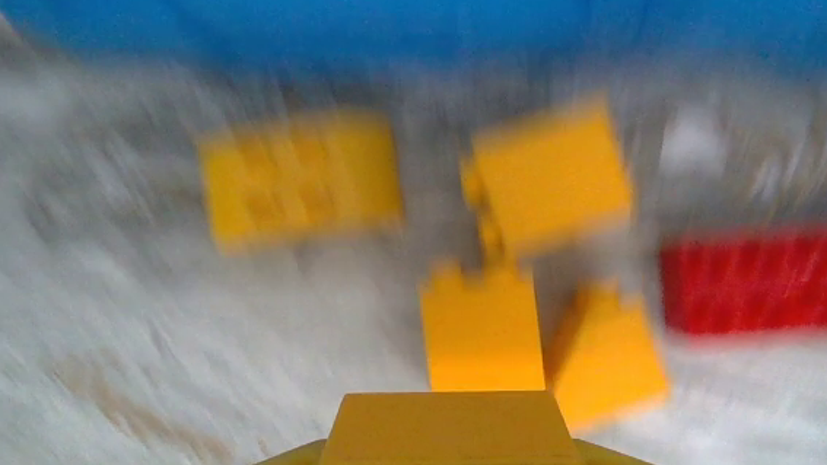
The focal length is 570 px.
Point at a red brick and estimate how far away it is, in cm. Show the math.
Pixel: (781, 280)
Endpoints: (777, 231), (784, 331)
Size in pixels = √((784 − 777)² + (331 − 231)²) = 100 px
True size ≈ 3.0 cm
Distance from the camera = focal length × true size / size in pixels = 570 × 3.0 / 100 = 17.1 cm
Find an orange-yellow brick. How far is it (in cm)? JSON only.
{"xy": [449, 440], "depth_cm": 7.4}
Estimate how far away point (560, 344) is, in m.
0.162
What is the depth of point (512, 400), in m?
0.084
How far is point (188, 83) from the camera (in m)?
0.192
